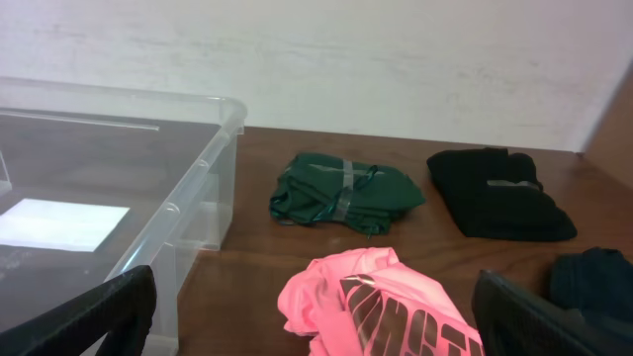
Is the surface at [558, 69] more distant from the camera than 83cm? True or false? false
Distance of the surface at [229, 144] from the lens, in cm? about 29.7cm
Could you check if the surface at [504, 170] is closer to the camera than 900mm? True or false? true
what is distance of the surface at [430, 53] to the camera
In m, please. about 0.549m
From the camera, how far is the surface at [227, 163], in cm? about 30.7cm
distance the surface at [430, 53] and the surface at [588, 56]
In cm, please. about 27.8cm
